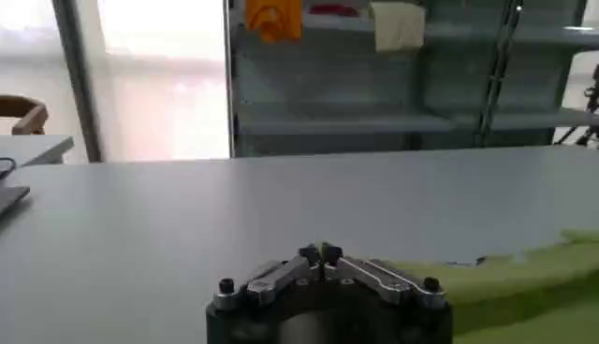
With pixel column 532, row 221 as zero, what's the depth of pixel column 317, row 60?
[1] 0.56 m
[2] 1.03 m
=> [2]
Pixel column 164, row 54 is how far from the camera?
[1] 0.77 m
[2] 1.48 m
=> [2]
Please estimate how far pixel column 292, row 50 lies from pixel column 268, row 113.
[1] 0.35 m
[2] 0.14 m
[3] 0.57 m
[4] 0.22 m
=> [1]
